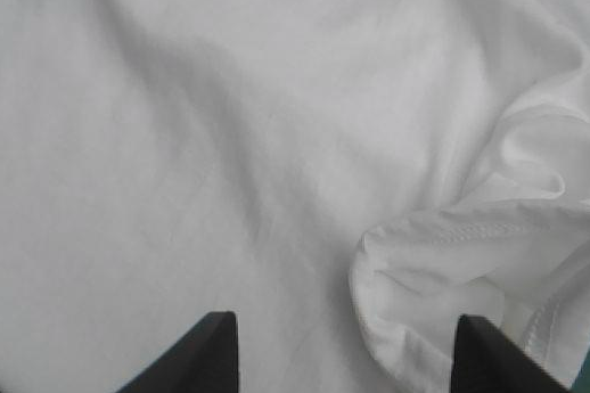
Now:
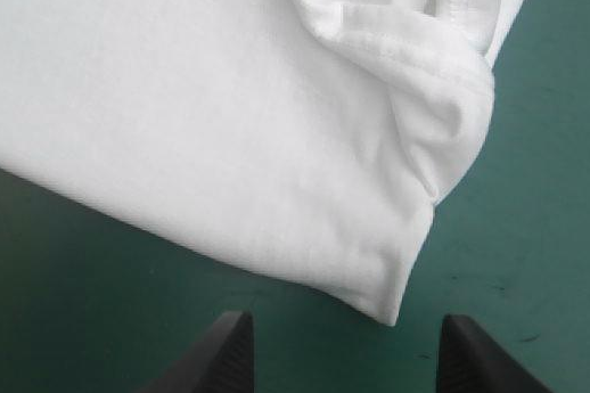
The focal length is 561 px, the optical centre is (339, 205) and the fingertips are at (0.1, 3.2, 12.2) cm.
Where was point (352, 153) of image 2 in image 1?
out of view
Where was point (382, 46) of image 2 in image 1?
out of view
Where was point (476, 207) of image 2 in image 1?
out of view
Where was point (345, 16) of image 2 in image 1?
[407, 346]
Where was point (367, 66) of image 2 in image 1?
out of view
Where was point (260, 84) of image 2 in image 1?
[310, 381]
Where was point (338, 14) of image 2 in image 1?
[400, 341]
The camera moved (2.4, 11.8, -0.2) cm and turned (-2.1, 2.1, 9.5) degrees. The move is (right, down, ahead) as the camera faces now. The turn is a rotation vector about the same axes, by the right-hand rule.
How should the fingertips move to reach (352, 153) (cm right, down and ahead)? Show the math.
Match in image 1: out of view, so can't triangulate
Depth ≈ 23.3 cm
Right of the camera = (x - centre x) * depth / focal length = (352 - 339) * 23.3 / 561 = 0.5 cm
Down from the camera = (y - centre y) * depth / focal length = (153 - 205) * 23.3 / 561 = -2.2 cm
Offset = (right, down, depth) - fingertips = (0.5, -2.2, 23.3) - (0.1, 3.2, 12.2) = (0.4, -5.4, 11.1) cm
Between the fingers? no
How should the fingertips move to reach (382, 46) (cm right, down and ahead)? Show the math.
Match in image 1: out of view, so can't triangulate
Depth ≈ 21.3 cm
Right of the camera = (x - centre x) * depth / focal length = (382 - 339) * 21.3 / 561 = 1.6 cm
Down from the camera = (y - centre y) * depth / focal length = (46 - 205) * 21.3 / 561 = -6.0 cm
Offset = (right, down, depth) - fingertips = (1.6, -6.0, 21.3) - (0.1, 3.2, 12.2) = (1.5, -9.2, 9.1) cm
Between the fingers? no
